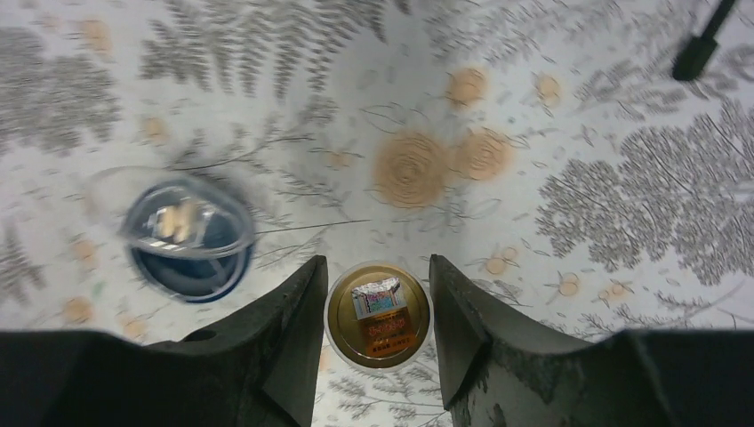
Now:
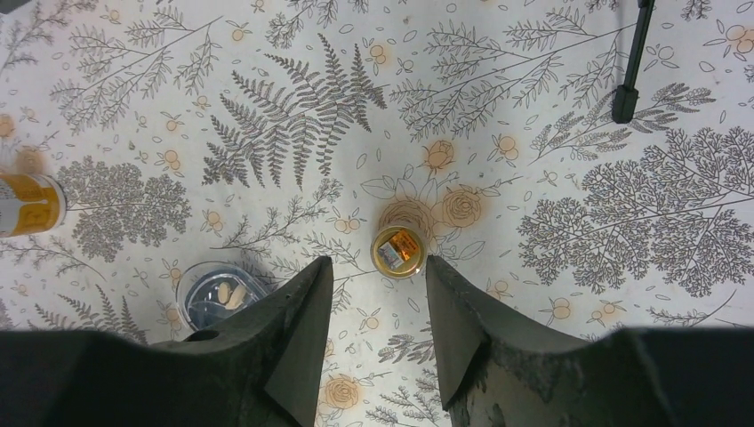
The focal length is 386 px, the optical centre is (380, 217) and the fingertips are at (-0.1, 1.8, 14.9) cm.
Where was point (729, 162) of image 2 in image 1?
out of view
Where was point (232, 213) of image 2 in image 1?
[181, 123]
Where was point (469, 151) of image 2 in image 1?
[503, 88]
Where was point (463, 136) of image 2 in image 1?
[499, 68]
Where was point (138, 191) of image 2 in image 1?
[37, 73]
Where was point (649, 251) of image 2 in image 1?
[672, 232]
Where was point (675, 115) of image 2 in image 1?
[736, 82]
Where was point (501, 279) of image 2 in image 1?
[511, 246]
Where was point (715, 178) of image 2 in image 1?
out of view
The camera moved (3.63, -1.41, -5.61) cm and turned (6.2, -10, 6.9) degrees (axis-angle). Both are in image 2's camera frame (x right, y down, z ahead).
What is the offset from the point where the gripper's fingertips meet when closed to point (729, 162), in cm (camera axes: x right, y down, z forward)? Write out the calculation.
Match in image 1: out of view, so can't triangulate
Depth by eye ≈ 23.4 cm
Right of the camera ≈ 21.5 cm
Down from the camera ≈ -3.4 cm
From the fingertips = (right, down, depth) − fingertips = (21.5, -3.4, 23.4) − (-0.1, 1.8, 14.9) = (21.6, -5.2, 8.5) cm
If I closed now, would that point be between the fingertips? no
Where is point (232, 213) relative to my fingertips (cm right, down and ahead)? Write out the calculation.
Match in image 1: (181, 123)
Lens distortion: small
Corrected for the turn = (181, 123) rotated by (-6.2, 10, -6.9) degrees = (256, 190)
Parallax in x = 256 − 232 = 24 px
Pixels from centre = 256 − 380 = -124 px
Depth = (focal length × move right − pixels from centre × move ahead) / parallax = (386 × 3.63 − (-124) × (-5.61)) / 24 = (1401.18 − 695.64) / 24 = 705.54 / 24 = 29.4 cm
Right of the camera = (x − centre x) × depth / focal length = (232 − 380) × 29.4 / 386 = -11.3 cm
Down from the camera = (y − centre y) × depth / focal length = (213 − 217) × 29.4 / 386 = -0.3 cm
From the fingertips = (right, down, depth) − fingertips = (-11.3, -0.3, 29.4) − (-0.1, 1.8, 14.9) = (-11.2, -2.1, 14.5) cm
If I closed now, would that point be between the fingertips? no
